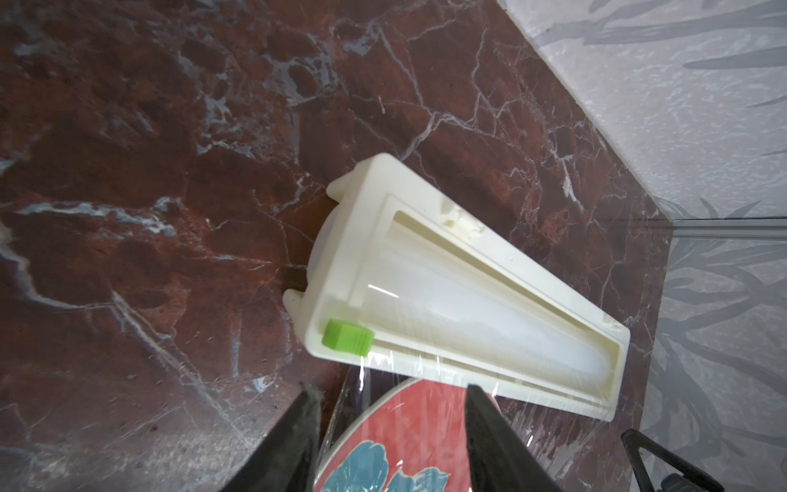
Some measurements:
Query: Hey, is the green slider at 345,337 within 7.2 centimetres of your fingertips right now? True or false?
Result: true
